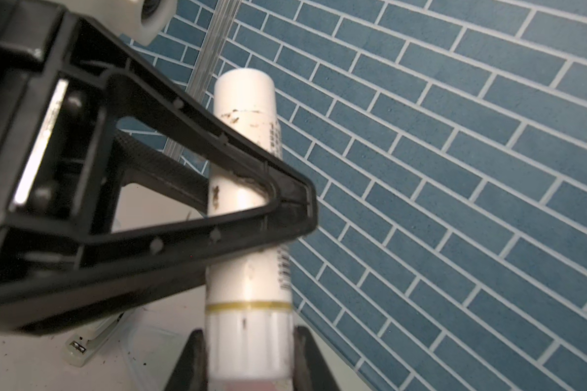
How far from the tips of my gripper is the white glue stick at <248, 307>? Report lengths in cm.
Distance is 1.8 cm.
